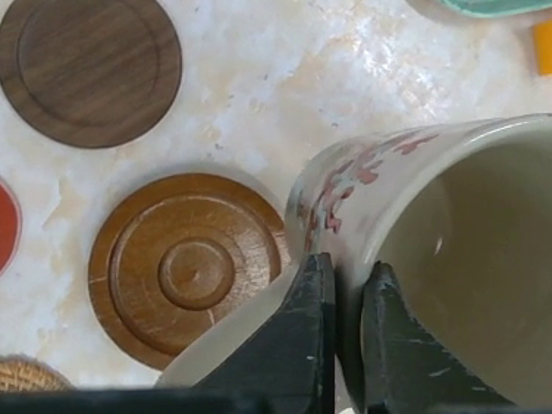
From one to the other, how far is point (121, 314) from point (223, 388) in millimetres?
281

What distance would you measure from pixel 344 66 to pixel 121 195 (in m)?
0.142

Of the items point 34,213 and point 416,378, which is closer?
point 416,378

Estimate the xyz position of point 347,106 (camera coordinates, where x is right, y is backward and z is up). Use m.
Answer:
(0.042, -0.362, 0.058)

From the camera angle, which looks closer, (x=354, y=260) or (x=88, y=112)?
(x=354, y=260)

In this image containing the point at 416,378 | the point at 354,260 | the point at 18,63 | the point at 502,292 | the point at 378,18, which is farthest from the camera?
the point at 378,18

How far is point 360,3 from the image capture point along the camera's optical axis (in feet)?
1.173

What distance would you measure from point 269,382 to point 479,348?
142 millimetres

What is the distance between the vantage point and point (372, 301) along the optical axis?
0.113 metres

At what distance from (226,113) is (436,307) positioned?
6.78 inches

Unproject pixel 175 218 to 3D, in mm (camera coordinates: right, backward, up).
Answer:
(-52, -347, -6)

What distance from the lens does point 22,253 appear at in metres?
0.346

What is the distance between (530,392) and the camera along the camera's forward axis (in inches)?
6.87

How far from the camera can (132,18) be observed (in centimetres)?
33.6

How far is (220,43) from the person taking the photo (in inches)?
13.75

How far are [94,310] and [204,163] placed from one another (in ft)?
0.314

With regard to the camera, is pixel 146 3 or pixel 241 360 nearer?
pixel 241 360

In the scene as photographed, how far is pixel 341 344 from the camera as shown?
0.306 ft

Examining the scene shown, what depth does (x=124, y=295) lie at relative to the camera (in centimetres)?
34.6

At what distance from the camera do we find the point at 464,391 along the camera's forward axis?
74mm

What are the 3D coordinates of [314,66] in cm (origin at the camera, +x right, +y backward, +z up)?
(2.3, -35.7, 7.9)

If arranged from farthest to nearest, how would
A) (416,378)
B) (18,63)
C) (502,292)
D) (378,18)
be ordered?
(378,18)
(18,63)
(502,292)
(416,378)

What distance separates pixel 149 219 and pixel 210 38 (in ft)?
0.336
